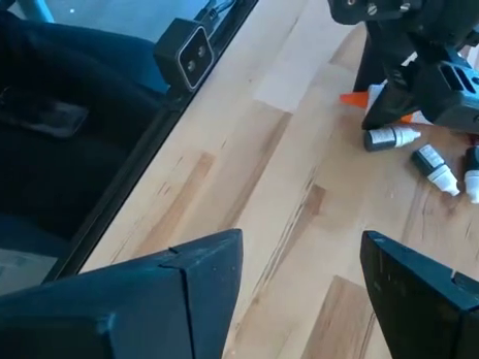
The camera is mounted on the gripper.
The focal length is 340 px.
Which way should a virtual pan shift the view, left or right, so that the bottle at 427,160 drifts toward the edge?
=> left
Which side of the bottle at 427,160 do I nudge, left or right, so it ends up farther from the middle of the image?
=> left
